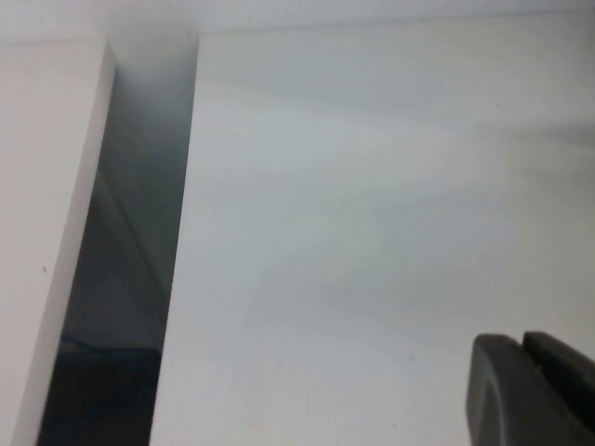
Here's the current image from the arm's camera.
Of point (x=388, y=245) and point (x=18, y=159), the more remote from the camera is point (x=18, y=159).
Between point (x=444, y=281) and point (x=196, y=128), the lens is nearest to point (x=444, y=281).
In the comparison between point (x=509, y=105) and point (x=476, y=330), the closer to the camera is point (x=476, y=330).
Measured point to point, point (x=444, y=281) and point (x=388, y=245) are 54 mm apart.
